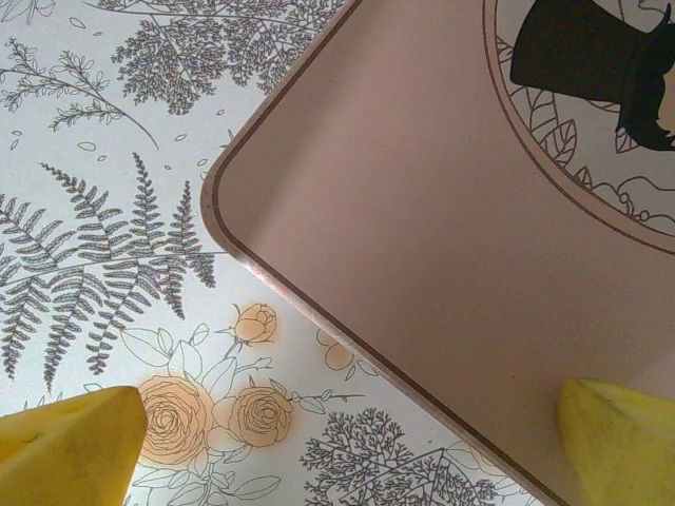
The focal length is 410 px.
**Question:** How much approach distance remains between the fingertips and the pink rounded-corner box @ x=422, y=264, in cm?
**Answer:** It's 1.6 cm.

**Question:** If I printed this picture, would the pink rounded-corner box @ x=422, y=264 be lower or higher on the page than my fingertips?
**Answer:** In the picture, the pink rounded-corner box @ x=422, y=264 appears higher than the fingertips.

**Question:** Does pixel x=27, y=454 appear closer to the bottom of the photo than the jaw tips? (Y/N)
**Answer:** Y.

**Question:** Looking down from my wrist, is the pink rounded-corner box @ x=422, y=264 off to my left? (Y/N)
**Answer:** N

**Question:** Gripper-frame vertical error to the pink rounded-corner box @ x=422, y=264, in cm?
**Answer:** Move the gripper 2.8 cm up.

